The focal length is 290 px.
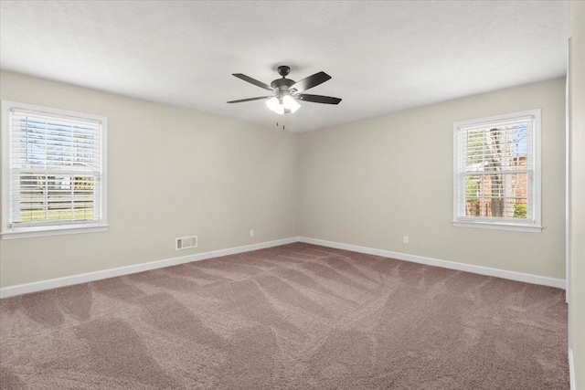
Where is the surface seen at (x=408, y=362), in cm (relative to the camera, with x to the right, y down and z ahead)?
(83, 120, 211)

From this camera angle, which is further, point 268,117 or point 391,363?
point 268,117

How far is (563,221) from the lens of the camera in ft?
12.0

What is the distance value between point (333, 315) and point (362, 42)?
2650mm

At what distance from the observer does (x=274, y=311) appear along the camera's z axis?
9.82ft

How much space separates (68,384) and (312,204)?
5.24m

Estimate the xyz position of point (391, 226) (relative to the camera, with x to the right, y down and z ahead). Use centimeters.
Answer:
(178, 58, 528)

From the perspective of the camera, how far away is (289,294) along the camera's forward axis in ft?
11.5

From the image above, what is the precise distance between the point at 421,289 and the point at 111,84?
187 inches

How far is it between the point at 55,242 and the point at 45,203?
511 millimetres

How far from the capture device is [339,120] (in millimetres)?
5746

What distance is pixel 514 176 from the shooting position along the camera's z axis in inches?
159

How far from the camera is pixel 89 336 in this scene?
247 cm

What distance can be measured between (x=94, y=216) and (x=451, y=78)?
5.03 m

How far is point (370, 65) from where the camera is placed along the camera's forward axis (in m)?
3.26

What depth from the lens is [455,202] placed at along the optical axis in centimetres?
452

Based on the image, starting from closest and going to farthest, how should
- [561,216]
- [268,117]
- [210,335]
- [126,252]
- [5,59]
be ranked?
[210,335] < [5,59] < [561,216] < [126,252] < [268,117]

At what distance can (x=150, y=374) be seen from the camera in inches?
77.5

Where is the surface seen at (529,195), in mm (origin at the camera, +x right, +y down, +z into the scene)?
(3159, 12, 3912)

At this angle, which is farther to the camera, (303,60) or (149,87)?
(149,87)

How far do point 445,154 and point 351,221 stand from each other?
2123 millimetres

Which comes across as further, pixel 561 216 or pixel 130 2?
pixel 561 216

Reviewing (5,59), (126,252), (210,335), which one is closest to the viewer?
(210,335)
